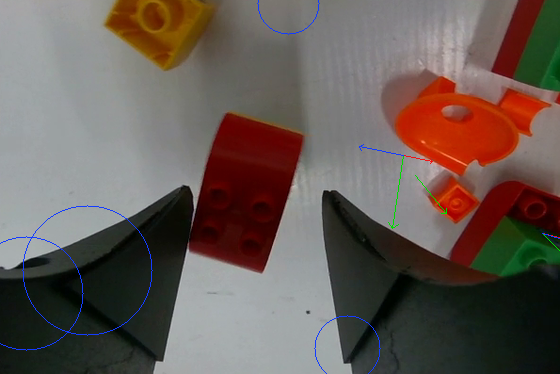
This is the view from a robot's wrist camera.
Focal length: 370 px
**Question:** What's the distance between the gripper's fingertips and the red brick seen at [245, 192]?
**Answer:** 17 millimetres

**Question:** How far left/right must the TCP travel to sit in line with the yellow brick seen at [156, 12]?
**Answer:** 43 millimetres to the left

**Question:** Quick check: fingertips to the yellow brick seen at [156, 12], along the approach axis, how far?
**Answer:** 62 millimetres

